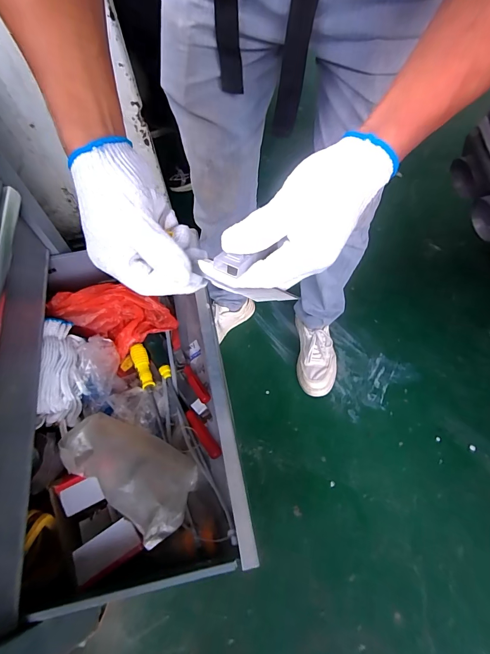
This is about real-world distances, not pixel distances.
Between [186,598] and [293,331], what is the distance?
686 mm

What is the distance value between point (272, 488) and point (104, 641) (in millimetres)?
421

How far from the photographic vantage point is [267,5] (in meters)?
0.382

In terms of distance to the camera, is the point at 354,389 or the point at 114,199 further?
the point at 354,389

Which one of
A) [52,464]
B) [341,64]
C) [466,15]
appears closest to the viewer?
[466,15]

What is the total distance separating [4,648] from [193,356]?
45.4 cm

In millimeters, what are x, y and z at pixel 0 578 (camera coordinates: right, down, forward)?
(-276, 283, 372)

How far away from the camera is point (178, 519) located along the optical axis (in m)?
0.461

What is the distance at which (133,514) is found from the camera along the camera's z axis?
447 millimetres

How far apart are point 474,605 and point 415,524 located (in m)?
0.160

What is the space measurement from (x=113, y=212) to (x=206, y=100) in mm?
335

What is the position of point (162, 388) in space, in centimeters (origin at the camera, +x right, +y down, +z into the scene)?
(-16.3, 12.2, 65.6)

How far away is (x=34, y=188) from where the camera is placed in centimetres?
90.9

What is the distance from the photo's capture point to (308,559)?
2.316 feet

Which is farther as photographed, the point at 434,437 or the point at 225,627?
the point at 434,437

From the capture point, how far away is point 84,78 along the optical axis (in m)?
0.269

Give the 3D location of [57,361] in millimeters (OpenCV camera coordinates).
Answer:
(-331, 61, 581)

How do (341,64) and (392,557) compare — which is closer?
(341,64)

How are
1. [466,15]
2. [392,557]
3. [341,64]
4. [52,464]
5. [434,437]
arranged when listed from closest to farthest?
[466,15], [341,64], [52,464], [392,557], [434,437]

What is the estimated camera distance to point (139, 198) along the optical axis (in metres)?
0.264

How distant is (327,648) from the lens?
24.75 inches

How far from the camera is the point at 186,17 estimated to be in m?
0.410

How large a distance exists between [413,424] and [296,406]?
0.989ft
